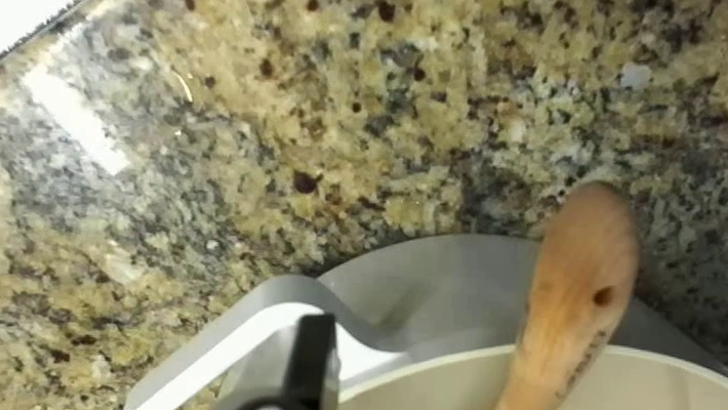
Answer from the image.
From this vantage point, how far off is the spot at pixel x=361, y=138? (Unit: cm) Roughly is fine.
30 centimeters
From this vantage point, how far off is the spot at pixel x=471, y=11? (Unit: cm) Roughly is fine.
28 centimeters
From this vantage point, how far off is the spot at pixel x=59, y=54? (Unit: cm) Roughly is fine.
28 centimeters
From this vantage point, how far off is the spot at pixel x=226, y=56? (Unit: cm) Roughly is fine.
28 centimeters
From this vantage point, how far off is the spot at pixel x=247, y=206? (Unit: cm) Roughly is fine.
31 centimeters
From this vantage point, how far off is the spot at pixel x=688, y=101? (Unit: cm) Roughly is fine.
31 centimeters
